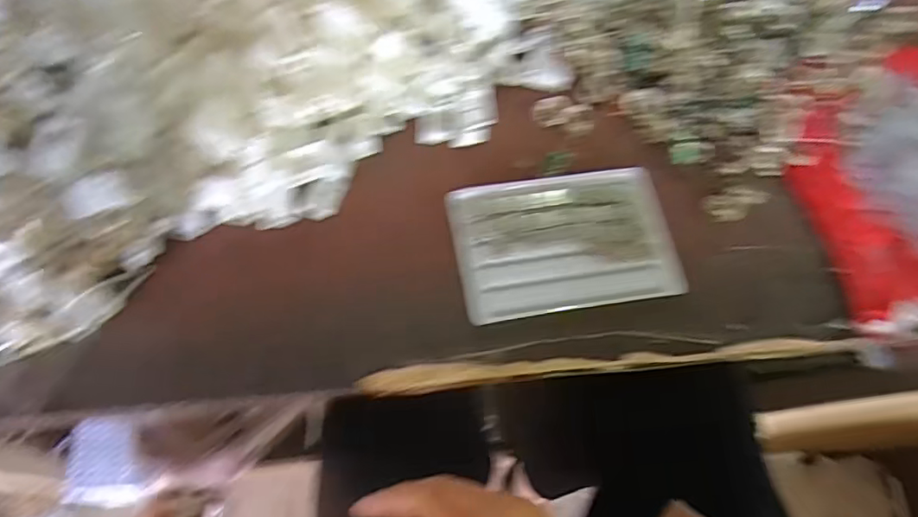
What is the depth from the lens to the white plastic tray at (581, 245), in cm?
37.5
